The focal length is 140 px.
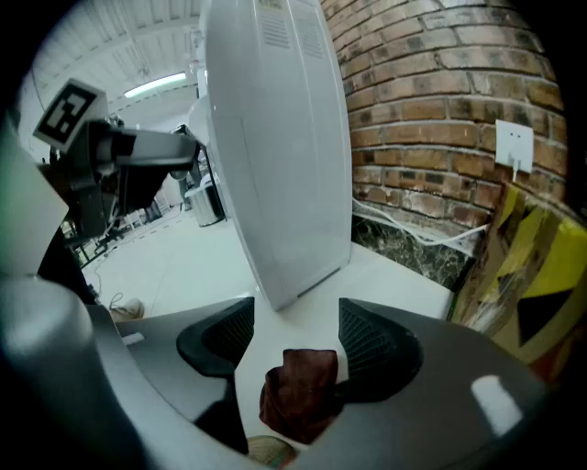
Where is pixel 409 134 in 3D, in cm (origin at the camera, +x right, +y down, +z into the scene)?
(28.5, -24.1, 24.4)

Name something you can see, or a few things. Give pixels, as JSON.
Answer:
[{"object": "dark reddish-brown cloth", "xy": [298, 390]}]

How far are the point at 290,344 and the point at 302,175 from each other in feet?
1.123

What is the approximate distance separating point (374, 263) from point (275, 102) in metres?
0.485

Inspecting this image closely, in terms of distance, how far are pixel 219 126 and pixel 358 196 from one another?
0.460 meters

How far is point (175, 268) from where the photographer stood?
21.86 inches

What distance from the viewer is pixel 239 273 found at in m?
0.480

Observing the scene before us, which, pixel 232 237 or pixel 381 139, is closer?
pixel 381 139

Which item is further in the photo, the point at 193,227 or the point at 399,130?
the point at 193,227

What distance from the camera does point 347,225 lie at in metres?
0.354

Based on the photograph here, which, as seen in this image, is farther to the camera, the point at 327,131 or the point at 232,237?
the point at 232,237

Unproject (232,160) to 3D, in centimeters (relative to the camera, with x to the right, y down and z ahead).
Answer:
(-8.6, -9.6, 16.8)

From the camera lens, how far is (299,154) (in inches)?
8.62

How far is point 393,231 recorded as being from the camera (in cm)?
37.1

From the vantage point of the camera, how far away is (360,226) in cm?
47.7

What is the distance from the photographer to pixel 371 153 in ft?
1.186

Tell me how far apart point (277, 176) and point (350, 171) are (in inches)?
7.51

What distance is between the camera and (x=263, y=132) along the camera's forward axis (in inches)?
6.92
